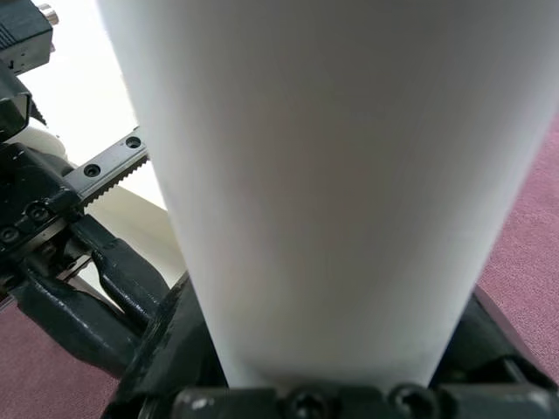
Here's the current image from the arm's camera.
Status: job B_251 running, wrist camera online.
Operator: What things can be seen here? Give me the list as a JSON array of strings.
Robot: ["white tapered object", "black mechanical parts", "toothed metal rail", "pinkish-red textured surface"]
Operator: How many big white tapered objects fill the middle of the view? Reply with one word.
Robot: One
Operator: depth from camera for the spot at <288, 175>
I need it in inches. Return JSON.
Robot: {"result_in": 1.9}
Operator: From where this photo was taken, how far away is pixel <190, 59>? I need it in inches. Return JSON.
Robot: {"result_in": 1.7}
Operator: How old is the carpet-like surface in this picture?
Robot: I can't tell its age from a photo.
Operator: What's the distance between pixel <486, 89> and the spot at <288, 175>? I need it in inches. Return JSON.
Robot: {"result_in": 1.0}
Operator: How far does pixel <129, 58> lie from the point of view of this shot? I need it in inches. Return JSON.
Robot: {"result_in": 1.8}
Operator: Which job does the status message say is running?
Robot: Job B_251
